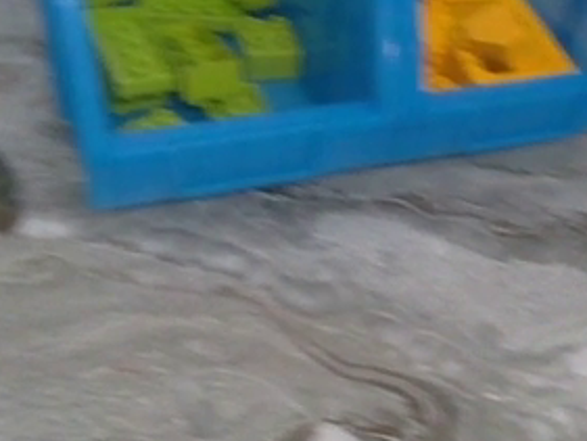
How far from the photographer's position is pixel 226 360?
0.36 metres

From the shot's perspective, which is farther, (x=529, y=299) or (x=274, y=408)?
(x=529, y=299)

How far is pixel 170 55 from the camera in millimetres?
457

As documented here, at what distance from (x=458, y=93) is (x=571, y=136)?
11.6 cm

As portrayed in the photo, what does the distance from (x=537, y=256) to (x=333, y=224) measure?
0.354 ft

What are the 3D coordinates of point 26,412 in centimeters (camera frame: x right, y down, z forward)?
(-11.0, 7.9, 33.4)

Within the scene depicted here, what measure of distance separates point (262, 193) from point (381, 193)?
64 millimetres

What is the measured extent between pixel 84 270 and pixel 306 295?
0.344 feet

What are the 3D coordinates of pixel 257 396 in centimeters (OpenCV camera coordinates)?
(-1.5, 7.6, 35.0)

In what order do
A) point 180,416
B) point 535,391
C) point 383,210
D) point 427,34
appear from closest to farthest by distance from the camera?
point 180,416 < point 535,391 < point 383,210 < point 427,34

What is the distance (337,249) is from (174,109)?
121 millimetres

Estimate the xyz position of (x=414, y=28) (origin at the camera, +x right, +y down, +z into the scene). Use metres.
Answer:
(0.057, -0.089, 0.388)

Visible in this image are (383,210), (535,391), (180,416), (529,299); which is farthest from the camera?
(383,210)

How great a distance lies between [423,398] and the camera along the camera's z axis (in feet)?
1.17

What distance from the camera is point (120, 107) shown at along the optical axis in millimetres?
439

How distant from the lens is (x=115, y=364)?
354 mm

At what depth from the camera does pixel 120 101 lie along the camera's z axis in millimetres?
438

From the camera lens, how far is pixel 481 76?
462 mm

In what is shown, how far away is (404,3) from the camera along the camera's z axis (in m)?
0.38

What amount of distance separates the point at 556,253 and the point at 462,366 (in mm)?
95

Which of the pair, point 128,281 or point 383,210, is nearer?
point 128,281

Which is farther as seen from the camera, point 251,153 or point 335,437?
point 251,153

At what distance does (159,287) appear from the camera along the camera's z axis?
1.262ft
